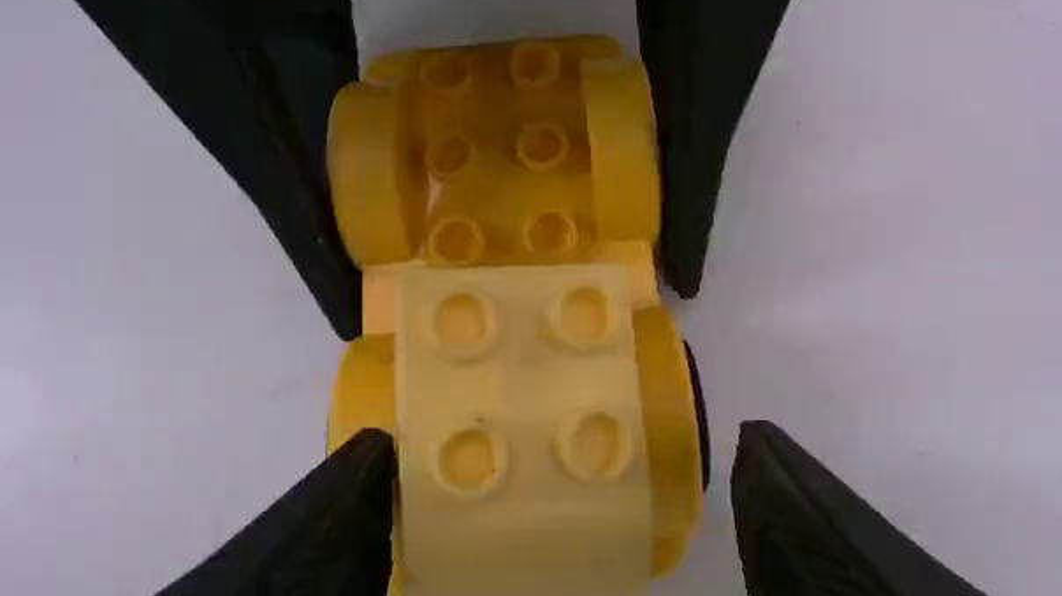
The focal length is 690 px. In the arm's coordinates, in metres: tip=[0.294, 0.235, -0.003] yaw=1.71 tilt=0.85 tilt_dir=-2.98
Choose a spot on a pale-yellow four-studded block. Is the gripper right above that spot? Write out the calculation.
Pale-yellow four-studded block: pixel (519, 538)
Going straight down, the gripper lands at: (569, 463)
Offset right in the image ≈ -0.006 m
Offset up in the image ≈ -0.009 m
Image right, in the arm's axes = (cos(yaw), sin(yaw)) = (cos(1.71), sin(1.71)) = (-0.139, 0.990)
Image up, in the arm's axes = (-sin(yaw), cos(yaw)) = (-0.990, -0.139)
Move = offset right * image right + offset up * image up = -0.006 * (-0.139, 0.990) + (-0.009) * (-0.990, -0.139) = (0.010, -0.005) m
New position = tip + move = (0.294, 0.235) + (0.010, -0.005) = (0.304, 0.230) m
Length of the move = sqrt(0.010^2 + (-0.005)^2) = 0.011 m
Lined up (within 0.02 m)? 0.011 < 0.02, so yes
